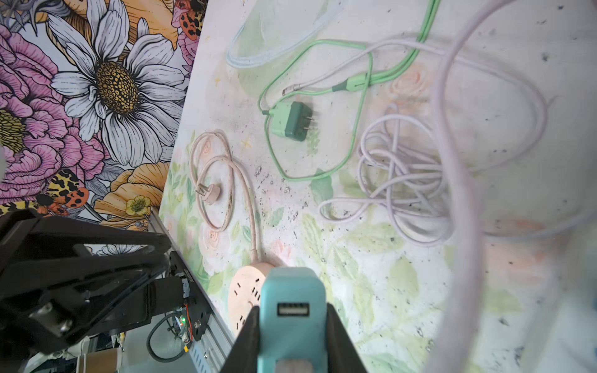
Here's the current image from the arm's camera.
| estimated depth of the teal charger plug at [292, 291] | 8 centimeters |
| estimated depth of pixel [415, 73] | 20 centimeters |
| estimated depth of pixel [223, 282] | 37 centimeters |
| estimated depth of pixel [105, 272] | 14 centimeters |
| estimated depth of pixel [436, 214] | 17 centimeters |
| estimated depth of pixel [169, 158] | 62 centimeters |
